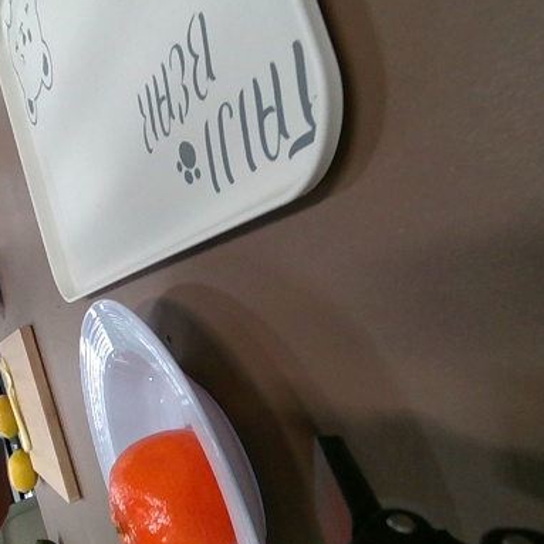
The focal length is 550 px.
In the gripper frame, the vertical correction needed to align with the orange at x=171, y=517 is 2.9 inches down.
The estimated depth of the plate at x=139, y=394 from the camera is 13.3 inches.
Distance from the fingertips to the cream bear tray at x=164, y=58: 6.5 inches.
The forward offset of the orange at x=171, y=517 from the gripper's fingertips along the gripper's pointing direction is 3.0 inches.
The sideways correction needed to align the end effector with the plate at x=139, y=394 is 0.9 inches left.
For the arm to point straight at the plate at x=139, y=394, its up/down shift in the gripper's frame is 2.0 inches down.
